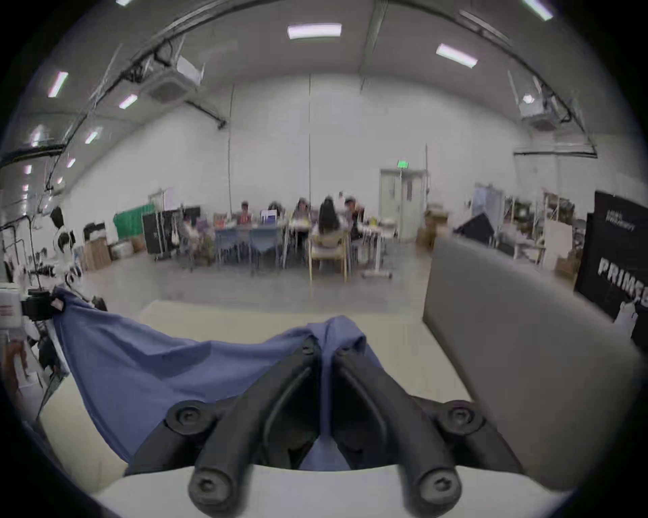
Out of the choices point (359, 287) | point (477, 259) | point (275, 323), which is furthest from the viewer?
point (359, 287)

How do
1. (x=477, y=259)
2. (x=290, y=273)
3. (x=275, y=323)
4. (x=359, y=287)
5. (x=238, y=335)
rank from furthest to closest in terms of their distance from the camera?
(x=290, y=273) → (x=359, y=287) → (x=275, y=323) → (x=238, y=335) → (x=477, y=259)

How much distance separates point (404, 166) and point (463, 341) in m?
6.00

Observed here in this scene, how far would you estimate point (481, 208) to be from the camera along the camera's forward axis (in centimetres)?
561.3

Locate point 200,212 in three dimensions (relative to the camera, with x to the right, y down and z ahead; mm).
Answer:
(-4224, -1587, 5603)

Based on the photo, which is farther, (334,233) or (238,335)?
(334,233)

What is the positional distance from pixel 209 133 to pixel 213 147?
23.86 inches

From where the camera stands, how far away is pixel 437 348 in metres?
0.82

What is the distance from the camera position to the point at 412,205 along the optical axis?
5633 millimetres

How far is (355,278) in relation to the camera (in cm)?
319.4

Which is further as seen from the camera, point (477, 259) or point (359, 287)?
point (359, 287)

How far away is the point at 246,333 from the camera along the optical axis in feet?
3.28

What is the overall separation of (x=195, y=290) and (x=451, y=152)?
808.6 cm

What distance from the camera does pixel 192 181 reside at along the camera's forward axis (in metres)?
5.29

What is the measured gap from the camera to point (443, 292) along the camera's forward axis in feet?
2.56

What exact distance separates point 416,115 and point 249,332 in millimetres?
7310

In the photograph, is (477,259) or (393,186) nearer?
(477,259)

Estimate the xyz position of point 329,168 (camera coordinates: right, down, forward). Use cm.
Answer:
(15.8, -268.8, 531.1)

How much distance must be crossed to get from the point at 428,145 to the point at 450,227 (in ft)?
9.53

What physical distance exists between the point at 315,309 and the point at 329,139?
503.4 centimetres

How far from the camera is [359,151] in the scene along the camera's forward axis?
16.930 feet

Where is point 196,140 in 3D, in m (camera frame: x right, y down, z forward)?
(-4.431, -4.115, 4.868)

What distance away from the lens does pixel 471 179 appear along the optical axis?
5268 millimetres
